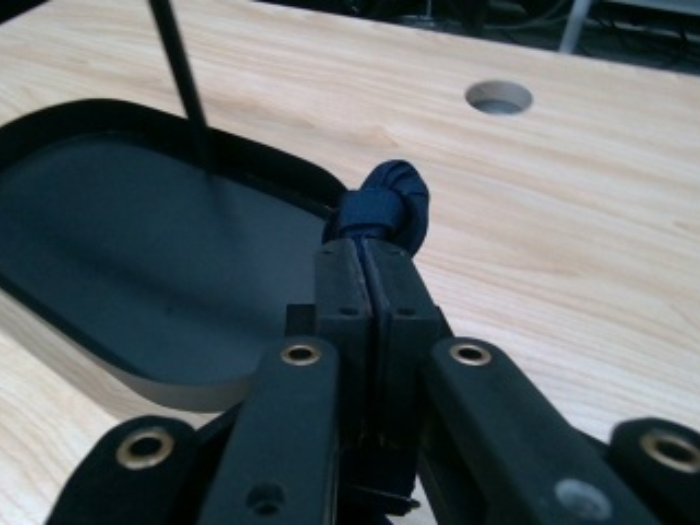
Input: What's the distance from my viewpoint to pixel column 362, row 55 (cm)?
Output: Pixel column 362, row 55 sits about 42.4 centimeters away.
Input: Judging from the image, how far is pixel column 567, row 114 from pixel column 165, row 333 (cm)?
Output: Best guess: 31.1 centimeters.
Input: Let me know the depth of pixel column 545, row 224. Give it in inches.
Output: About 11.2 inches.
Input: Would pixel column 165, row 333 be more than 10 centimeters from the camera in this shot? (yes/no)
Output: yes
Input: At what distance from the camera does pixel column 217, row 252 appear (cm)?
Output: Around 27.4 centimeters.
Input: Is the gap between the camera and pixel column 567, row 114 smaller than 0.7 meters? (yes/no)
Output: yes
